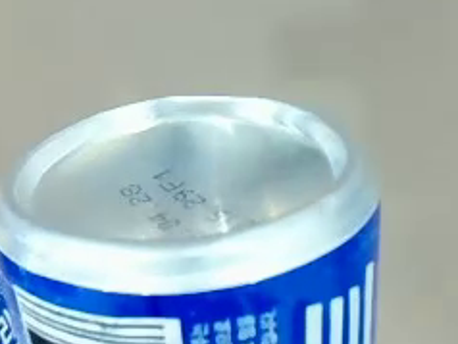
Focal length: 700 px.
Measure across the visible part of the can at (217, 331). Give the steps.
Physical size ≈ 4.7 cm
Opposite edges: (20, 328), (372, 335)
Size in pixels = √((372 - 20)² + (335 - 328)²) = 352 px
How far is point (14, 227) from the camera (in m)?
0.084
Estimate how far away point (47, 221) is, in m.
0.084
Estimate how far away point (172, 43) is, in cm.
35.2
